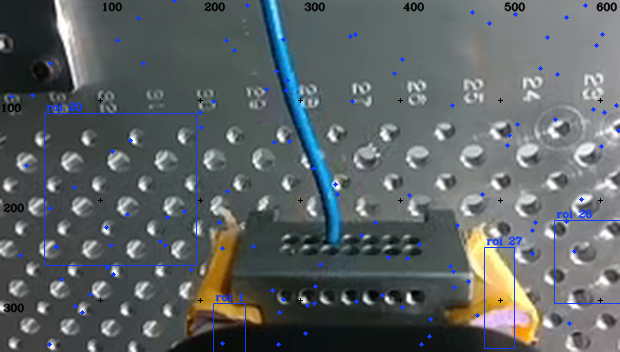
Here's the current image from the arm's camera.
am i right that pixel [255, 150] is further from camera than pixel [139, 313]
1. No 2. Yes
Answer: 1
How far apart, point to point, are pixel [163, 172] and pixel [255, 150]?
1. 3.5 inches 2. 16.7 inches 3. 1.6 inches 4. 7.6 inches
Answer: 3
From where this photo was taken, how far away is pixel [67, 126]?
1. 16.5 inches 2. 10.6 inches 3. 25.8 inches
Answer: 2
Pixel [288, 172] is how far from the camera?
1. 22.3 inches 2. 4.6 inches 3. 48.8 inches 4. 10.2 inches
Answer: 4
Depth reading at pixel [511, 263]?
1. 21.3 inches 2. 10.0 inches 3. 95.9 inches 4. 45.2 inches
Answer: 2
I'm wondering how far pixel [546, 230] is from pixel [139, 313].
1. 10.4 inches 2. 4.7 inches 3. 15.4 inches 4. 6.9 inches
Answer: 4
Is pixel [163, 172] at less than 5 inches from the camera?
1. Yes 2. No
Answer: 2
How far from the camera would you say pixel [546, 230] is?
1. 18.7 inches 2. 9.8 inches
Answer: 2
